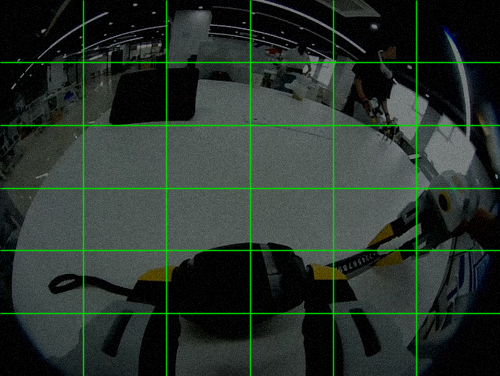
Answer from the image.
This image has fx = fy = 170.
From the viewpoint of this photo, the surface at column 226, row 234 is 0.18 m away.
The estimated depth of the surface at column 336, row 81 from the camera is 4.12 m.
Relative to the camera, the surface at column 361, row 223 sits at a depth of 0.24 m.
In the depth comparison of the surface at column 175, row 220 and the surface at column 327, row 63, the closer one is the surface at column 175, row 220.
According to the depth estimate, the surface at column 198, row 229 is 0.18 m from the camera.
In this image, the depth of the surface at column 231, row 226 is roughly 0.19 m.
